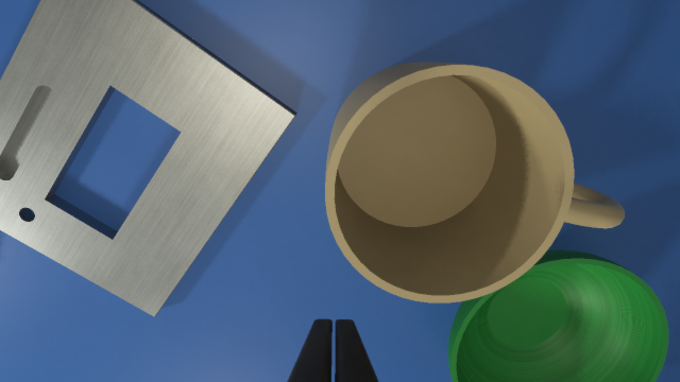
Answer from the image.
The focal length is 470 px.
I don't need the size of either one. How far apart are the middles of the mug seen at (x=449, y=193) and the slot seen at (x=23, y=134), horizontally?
Approx. 7 in
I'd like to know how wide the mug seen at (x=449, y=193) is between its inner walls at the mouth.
Approx. 3 in
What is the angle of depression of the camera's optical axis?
Approx. 72°
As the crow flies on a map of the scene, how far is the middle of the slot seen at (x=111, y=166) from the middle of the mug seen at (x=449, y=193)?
Approx. 6 in
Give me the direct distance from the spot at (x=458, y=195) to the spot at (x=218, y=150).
Approx. 5 in
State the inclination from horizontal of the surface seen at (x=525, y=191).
Approx. 89°
